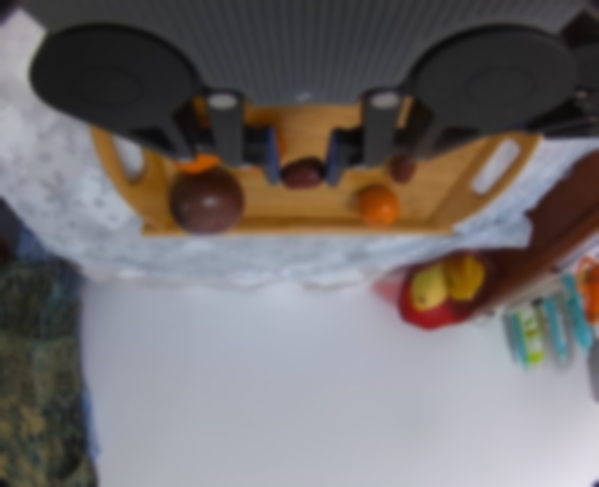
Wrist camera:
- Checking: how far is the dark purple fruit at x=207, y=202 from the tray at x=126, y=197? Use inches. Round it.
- 3 inches
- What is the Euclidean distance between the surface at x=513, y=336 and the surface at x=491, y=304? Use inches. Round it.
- 12 inches
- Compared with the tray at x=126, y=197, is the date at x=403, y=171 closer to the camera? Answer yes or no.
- no
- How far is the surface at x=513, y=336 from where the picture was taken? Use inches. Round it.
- 26 inches
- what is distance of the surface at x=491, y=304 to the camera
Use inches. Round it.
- 21 inches
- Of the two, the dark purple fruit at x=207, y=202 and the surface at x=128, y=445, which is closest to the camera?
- the dark purple fruit at x=207, y=202
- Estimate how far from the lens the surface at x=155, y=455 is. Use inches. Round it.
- 15 inches
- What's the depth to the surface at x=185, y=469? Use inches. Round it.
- 15 inches
